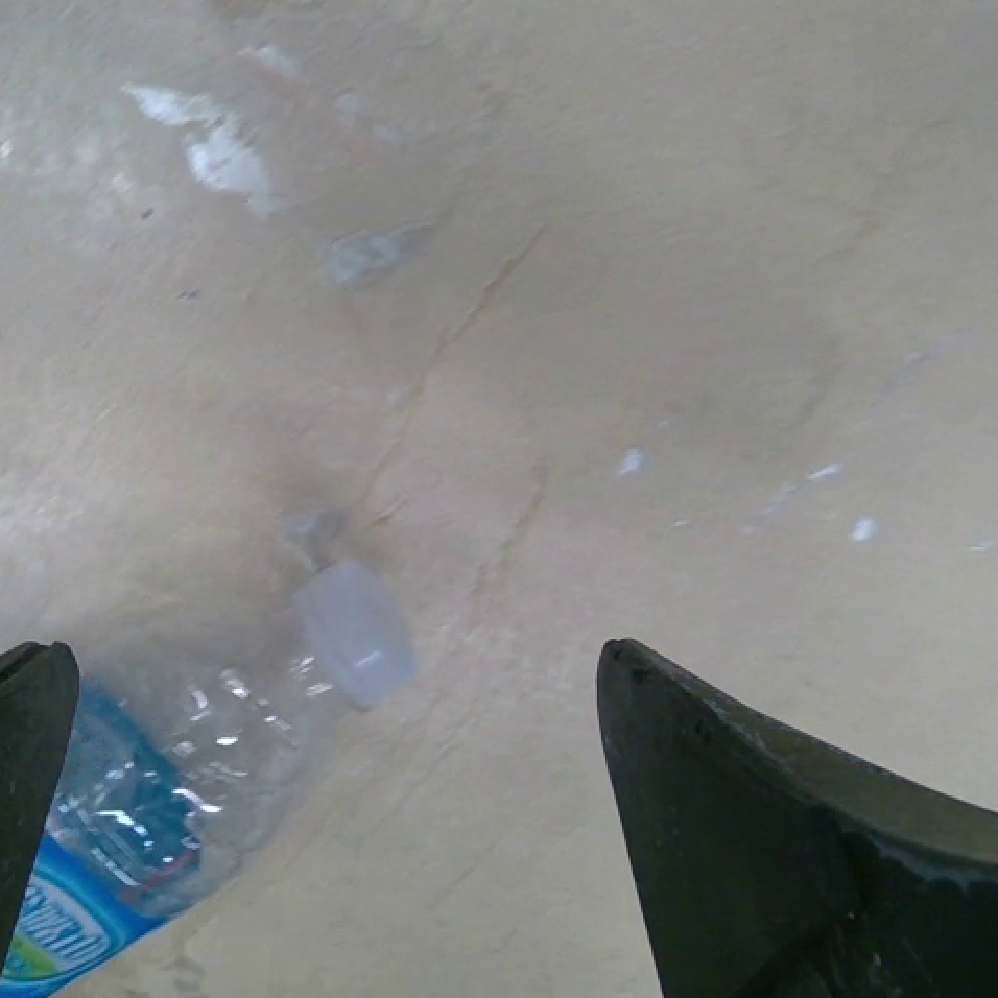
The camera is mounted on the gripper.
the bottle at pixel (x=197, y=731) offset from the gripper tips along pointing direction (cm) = 3.7
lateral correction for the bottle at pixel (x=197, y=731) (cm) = left: 4.2
